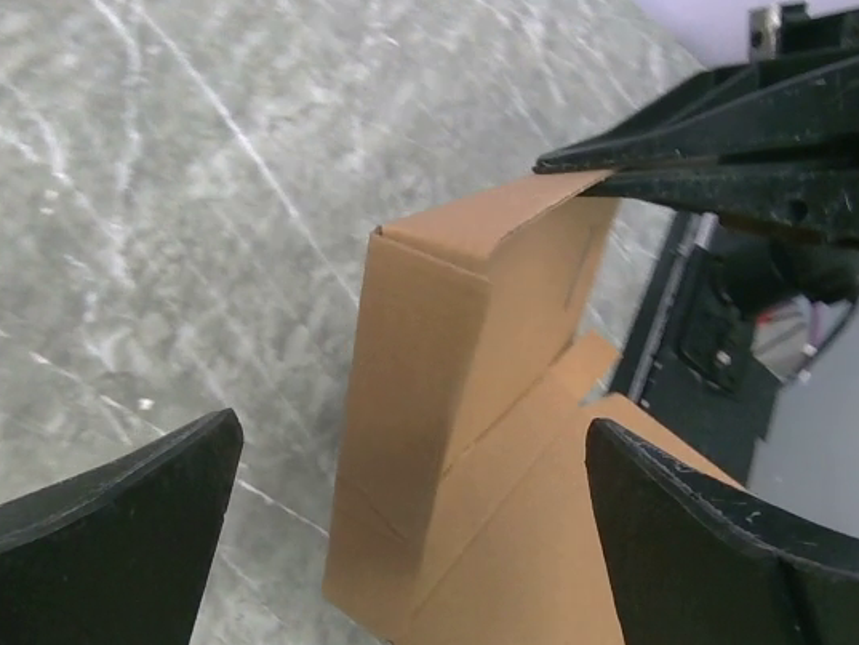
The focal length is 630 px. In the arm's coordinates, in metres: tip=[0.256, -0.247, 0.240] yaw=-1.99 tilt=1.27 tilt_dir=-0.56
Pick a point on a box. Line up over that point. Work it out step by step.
Box: pixel (466, 559)
Going straight down, the gripper lands at: (391, 441)
Offset right in the picture ≈ 0.063 m
Offset up in the picture ≈ -0.023 m
Picture right, in the arm's axes = (cos(yaw), sin(yaw)) = (cos(-1.99), sin(-1.99)) = (-0.407, -0.913)
Picture up, in the arm's axes = (-sin(yaw), cos(yaw)) = (0.913, -0.407)
Move = offset right × picture right + offset up × picture up = 0.063 × (-0.407, -0.913) + (-0.023) × (0.913, -0.407) = (-0.047, -0.048) m
Goal = tip + move = (0.256, -0.247) + (-0.047, -0.048) = (0.209, -0.295) m
Distance to move = √((-0.047)² + (-0.048)²) = 0.067 m
Already lined up (within 0.02 m)? 0.067 ≥ 0.02, so no
